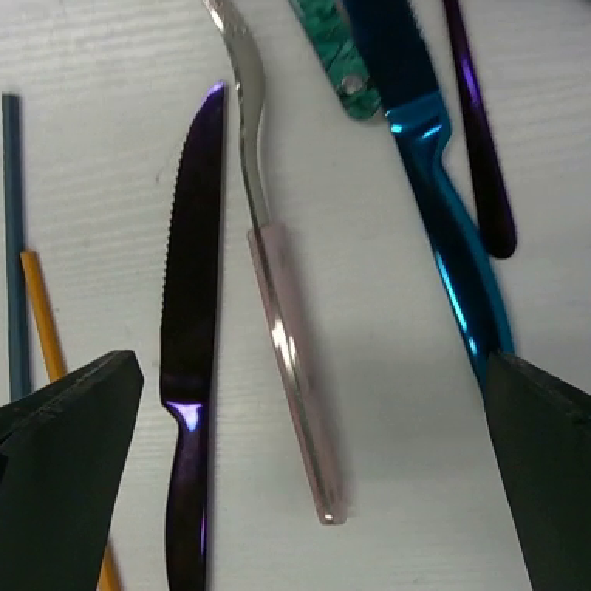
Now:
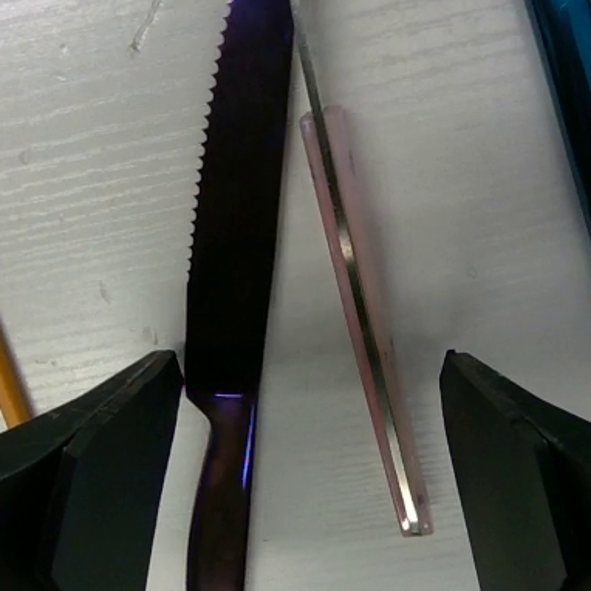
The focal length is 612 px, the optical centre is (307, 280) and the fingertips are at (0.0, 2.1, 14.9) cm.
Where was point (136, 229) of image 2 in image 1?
[151, 292]
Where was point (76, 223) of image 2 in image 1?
[114, 286]
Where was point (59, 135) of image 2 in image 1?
[108, 230]
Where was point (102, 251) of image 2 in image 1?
[129, 305]
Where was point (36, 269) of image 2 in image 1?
[87, 314]
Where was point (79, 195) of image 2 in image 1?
[117, 268]
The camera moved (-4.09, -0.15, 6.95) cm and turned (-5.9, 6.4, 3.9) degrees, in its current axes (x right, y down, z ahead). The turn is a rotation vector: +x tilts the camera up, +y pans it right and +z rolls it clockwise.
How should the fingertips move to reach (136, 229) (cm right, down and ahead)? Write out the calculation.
Same point in image 1: (151, 292)
Lens distortion: small
Without the rotation = (151, 292) rotated by (5.9, -6.4, -3.9) degrees = (74, 242)
Parallax in x = 74 - 136 = -62 px
Pixels from centre = 74 - 307 = -233 px
Depth = (focal length · move right - pixels from centre · move ahead) / parallax = (612 · (-4.09) - (-233) · 6.95) / (-62) = (-2503.08 - (-1619.35)) / (-62) = -883.73 / (-62) = 14.3 cm
Right of the camera = (x - centre x) · depth / focal length = (136 - 307) · 14.3 / 612 = -4.0 cm
Down from the camera = (y - centre y) · depth / focal length = (229 - 280) · 14.3 / 612 = -1.2 cm
From the fingertips = (right, down, depth) - fingertips = (-4.0, -1.2, 14.3) - (0.0, 2.1, 14.9) = (-4.0, -3.3, -0.6) cm
If I closed now, would that point be between the fingertips? no
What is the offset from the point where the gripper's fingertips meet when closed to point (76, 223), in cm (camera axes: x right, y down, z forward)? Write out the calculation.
Same point in image 1: (114, 286)
Lens distortion: small
Without the rotation = (114, 286) rotated by (5.9, -6.4, -3.9) degrees = (34, 238)
Parallax in x = 34 - 76 = -42 px
Pixels from centre = 34 - 307 = -273 px
Depth = (focal length · move right - pixels from centre · move ahead) / parallax = (612 · (-4.09) - (-273) · 6.95) / (-42) = (-2503.08 - (-1897.35)) / (-42) = -605.73 / (-42) = 14.4 cm
Right of the camera = (x - centre x) · depth / focal length = (76 - 307) · 14.4 / 612 = -5.4 cm
Down from the camera = (y - centre y) · depth / focal length = (223 - 280) · 14.4 / 612 = -1.3 cm
From the fingertips = (right, down, depth) - fingertips = (-5.4, -1.3, 14.4) - (0.0, 2.1, 14.9) = (-5.4, -3.4, -0.5) cm
If I closed now, would that point be between the fingertips? no
